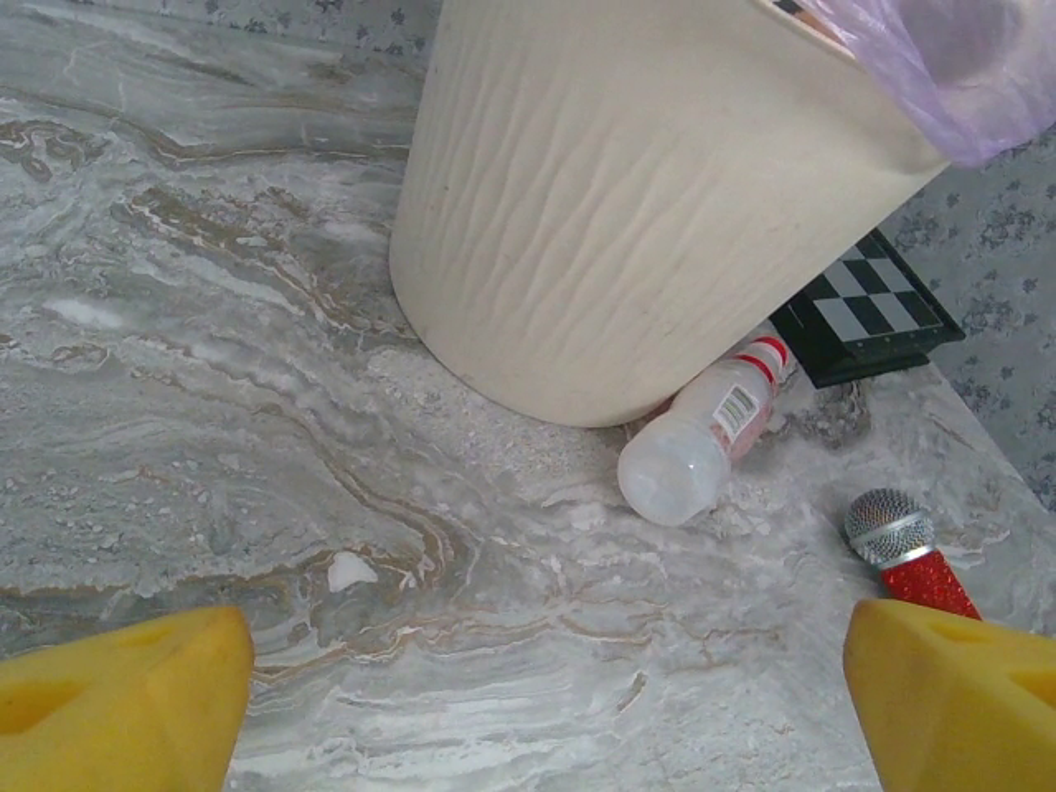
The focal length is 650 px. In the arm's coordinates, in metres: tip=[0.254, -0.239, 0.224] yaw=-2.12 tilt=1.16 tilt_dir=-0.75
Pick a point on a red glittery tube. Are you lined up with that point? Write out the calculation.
Red glittery tube: pixel (908, 558)
Where the gripper would land if lowered vertically: below the image
Error right in the image ≈ 0.318 m
Error up in the image ≈ 0.137 m
Image right, in the arm's axes = (cos(yaw), sin(yaw)) = (cos(-2.12), sin(-2.12)) = (-0.522, -0.853)
Image up, in the arm's axes = (-sin(yaw), cos(yaw)) = (0.853, -0.522)
Move = error right × image right + error up × image up = 0.318 × (-0.522, -0.853) + 0.137 × (0.853, -0.522) = (-0.049, -0.343) m
New position = tip + move = (0.254, -0.239) + (-0.049, -0.343) = (0.205, -0.582) m
Length of the move = √((-0.049)² + (-0.343)²) = 0.346 m
Lined up (within 0.02 m)? 0.346 ≥ 0.02, so no
